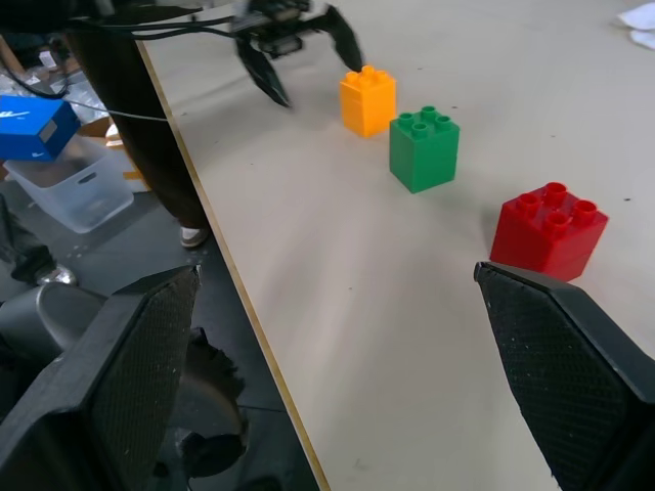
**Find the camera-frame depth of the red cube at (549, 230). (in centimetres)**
It's about 16.9 cm away.

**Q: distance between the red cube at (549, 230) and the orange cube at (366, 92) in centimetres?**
My estimate is 17.3 cm.

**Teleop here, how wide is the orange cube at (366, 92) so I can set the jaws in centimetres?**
About 4.2 cm.

